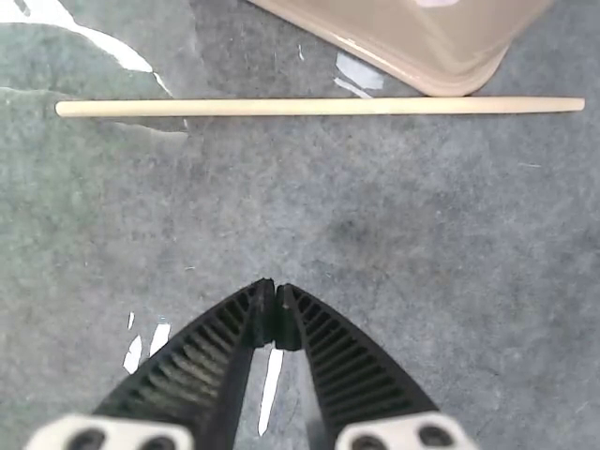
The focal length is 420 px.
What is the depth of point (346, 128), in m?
0.160
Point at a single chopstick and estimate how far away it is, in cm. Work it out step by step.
Position in the image: (319, 107)
Endpoints: (55, 109), (584, 104)
Apparent size = sqrt((584 - 55)^2 + (109 - 104)^2) = 529 px
True size ≈ 19.9 cm
Depth = focal length * true size / apparent size = 420 * 19.9 / 529 = 15.8 cm
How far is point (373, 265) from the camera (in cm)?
16.0
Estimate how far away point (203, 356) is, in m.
0.094
